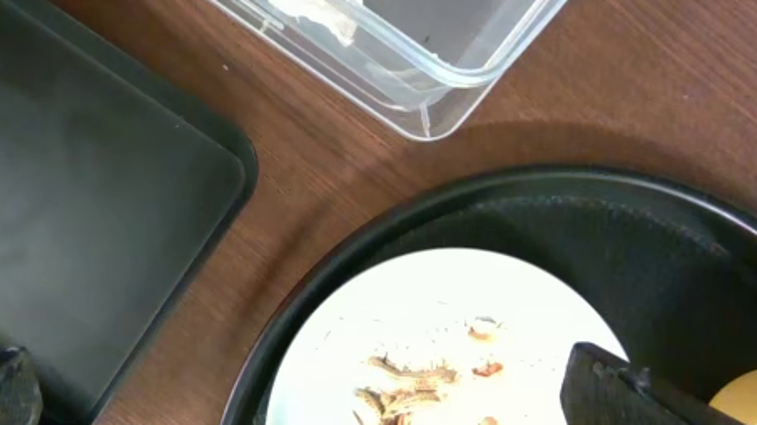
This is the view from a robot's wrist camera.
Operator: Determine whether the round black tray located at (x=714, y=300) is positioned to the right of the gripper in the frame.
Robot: Yes.
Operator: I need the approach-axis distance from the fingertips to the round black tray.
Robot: 0.162 m.
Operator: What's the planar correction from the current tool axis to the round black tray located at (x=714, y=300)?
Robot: Right by 0.219 m, then down by 0.110 m.
